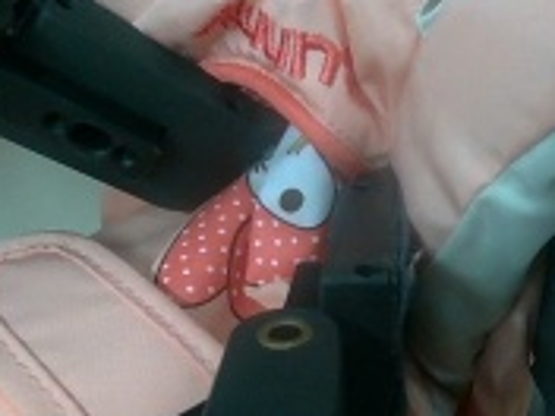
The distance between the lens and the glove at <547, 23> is 3 in.
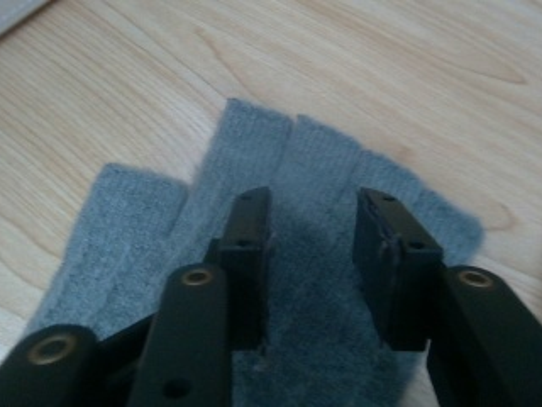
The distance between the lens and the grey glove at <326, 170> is 4 in.
